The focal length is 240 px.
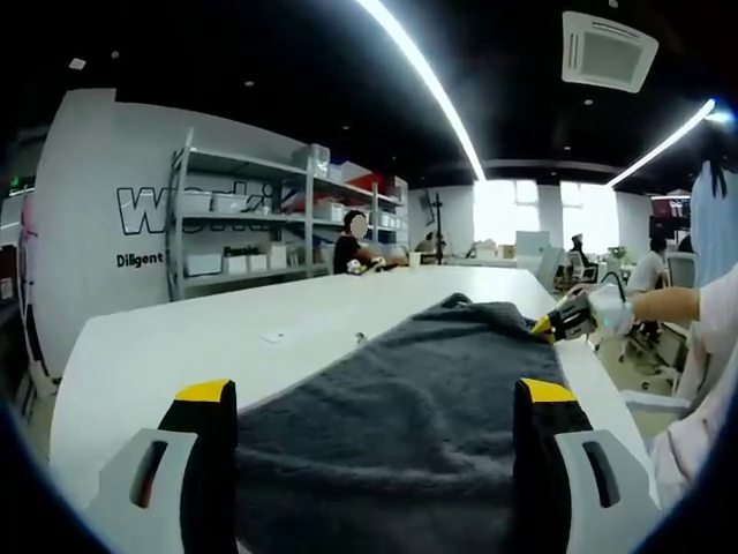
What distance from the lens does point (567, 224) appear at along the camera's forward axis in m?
4.389

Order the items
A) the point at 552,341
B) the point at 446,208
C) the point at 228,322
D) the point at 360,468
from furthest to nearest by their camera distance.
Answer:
the point at 446,208
the point at 228,322
the point at 552,341
the point at 360,468

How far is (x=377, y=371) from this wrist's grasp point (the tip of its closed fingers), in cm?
20.1

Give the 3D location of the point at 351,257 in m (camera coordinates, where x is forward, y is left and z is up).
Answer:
(2.232, 0.201, 0.171)

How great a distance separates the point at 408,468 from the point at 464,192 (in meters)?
6.533

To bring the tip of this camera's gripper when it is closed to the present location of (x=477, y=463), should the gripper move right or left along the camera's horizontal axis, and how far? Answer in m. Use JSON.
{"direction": "right", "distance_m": 0.083}

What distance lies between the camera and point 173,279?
1.765 m

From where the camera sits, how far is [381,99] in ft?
8.348

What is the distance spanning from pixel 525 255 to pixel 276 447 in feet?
19.832

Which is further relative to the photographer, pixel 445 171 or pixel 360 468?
pixel 445 171

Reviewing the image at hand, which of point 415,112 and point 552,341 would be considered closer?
point 552,341

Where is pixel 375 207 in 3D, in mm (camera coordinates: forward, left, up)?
(3876, -36, 1130)

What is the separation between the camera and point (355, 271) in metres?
1.477

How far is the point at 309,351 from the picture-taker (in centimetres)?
39.3

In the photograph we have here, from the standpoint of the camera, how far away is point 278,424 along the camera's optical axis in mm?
188

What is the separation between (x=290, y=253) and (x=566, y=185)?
625.6 centimetres

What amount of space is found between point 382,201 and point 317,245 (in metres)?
1.777

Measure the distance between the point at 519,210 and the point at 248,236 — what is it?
5.733 m

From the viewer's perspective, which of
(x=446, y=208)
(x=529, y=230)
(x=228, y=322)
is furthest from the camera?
(x=446, y=208)

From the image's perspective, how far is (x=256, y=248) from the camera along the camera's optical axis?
273.1 cm

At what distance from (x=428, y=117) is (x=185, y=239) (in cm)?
353.5

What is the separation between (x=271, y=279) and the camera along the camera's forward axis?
9.685ft

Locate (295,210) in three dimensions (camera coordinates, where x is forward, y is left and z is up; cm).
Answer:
(314.5, 105.7, 90.1)

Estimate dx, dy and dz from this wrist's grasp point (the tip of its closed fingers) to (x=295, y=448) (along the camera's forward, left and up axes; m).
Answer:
(0.031, 0.060, -0.089)

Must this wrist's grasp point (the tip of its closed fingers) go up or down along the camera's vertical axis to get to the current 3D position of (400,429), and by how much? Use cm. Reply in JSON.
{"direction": "down", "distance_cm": 8.5}

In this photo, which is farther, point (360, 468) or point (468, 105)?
point (468, 105)

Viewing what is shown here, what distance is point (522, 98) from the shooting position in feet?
7.132
